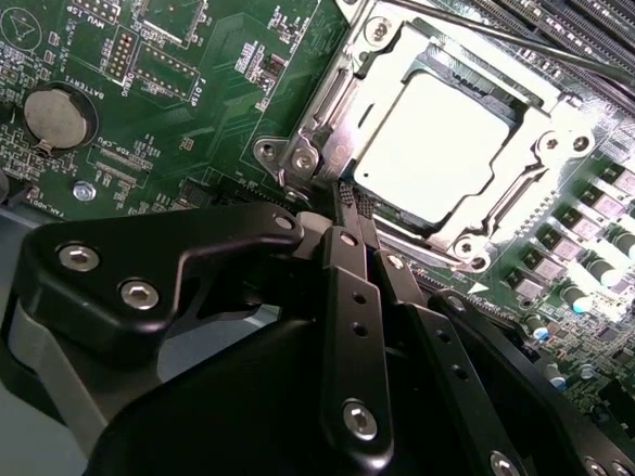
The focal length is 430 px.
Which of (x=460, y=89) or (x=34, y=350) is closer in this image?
(x=34, y=350)

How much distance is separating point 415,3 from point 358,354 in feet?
0.34

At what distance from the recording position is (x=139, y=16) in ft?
0.42

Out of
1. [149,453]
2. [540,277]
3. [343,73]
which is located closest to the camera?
[149,453]

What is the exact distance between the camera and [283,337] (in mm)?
86

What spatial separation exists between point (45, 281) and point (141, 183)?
3.73 inches

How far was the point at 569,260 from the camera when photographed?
167 mm

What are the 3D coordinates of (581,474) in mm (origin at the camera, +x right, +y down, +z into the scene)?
(46, 42, 76)

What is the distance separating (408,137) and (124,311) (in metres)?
0.10

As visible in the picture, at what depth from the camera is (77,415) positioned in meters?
0.07

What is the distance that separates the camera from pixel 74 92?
137 mm

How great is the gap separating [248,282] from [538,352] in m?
0.15

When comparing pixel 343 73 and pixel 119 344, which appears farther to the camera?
pixel 343 73

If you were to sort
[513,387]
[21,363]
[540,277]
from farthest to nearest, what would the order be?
[540,277]
[513,387]
[21,363]

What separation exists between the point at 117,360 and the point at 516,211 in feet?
0.47

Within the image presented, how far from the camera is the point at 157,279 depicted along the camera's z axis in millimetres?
77

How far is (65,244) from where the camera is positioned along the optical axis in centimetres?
7.5

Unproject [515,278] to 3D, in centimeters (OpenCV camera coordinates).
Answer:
(7.9, 1.6, 17.4)

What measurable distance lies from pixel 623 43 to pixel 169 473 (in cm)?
16.6

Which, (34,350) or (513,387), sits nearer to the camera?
(34,350)

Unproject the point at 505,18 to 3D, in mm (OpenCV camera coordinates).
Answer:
(57, -66, 128)

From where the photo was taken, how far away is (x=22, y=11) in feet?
0.42

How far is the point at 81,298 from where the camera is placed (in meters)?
0.07
